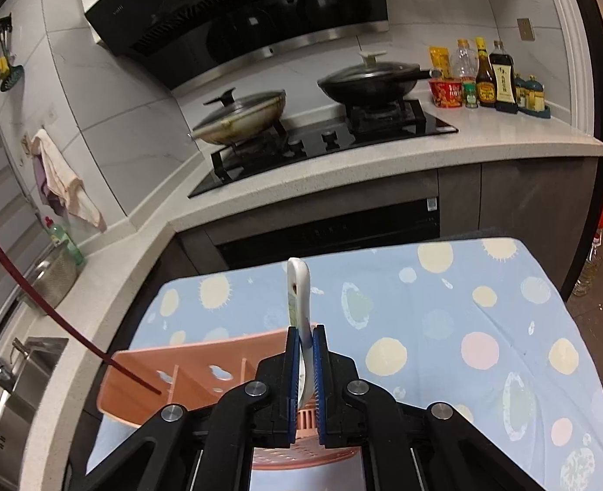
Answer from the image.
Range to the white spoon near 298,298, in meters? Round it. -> Its depth is about 0.10 m.
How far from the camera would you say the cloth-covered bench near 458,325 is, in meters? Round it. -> The camera is 0.26 m from the cloth-covered bench near 458,325.
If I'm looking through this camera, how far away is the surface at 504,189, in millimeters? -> 530 mm, roughly.
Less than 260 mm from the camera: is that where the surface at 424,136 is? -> no
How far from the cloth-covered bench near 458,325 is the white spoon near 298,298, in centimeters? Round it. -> ~25 cm
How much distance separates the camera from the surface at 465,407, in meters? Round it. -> About 0.19 m.
